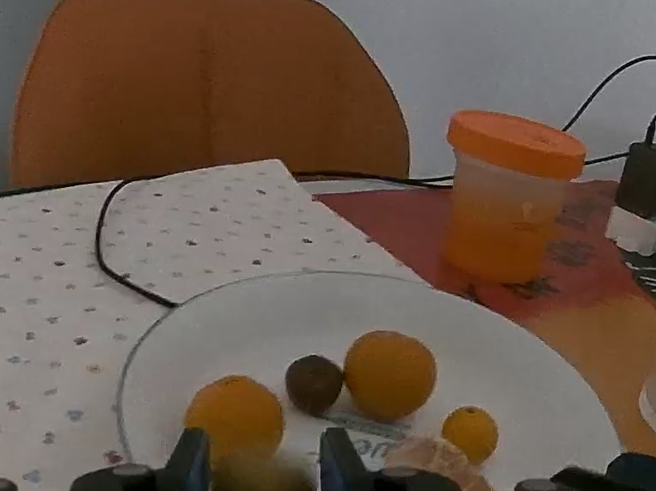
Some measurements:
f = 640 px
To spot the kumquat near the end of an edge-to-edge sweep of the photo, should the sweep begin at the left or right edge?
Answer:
left
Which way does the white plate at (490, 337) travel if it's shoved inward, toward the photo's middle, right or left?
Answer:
left
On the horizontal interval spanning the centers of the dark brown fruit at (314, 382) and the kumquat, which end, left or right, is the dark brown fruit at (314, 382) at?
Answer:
left
